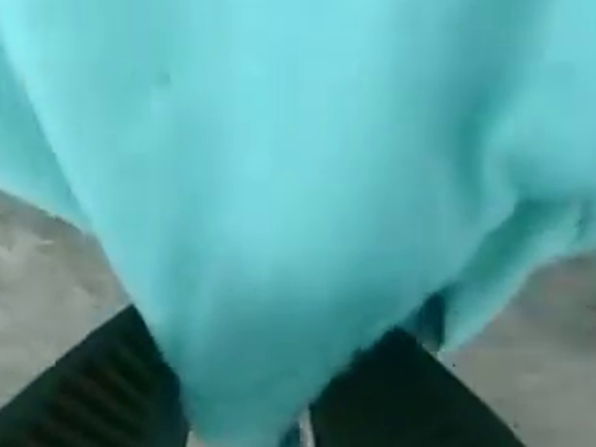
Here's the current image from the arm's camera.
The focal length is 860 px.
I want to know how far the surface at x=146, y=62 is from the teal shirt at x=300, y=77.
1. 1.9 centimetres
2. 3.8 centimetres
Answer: 1. 1.9 centimetres
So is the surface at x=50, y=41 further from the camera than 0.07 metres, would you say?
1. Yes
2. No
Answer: 1. Yes
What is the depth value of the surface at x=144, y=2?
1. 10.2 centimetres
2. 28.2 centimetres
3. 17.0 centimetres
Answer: 1. 10.2 centimetres
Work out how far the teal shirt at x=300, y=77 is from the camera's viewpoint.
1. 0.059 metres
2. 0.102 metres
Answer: 2. 0.102 metres
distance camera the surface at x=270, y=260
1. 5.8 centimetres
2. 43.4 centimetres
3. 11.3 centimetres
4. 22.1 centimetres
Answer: 3. 11.3 centimetres
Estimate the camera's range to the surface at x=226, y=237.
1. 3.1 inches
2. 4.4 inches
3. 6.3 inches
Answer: 2. 4.4 inches
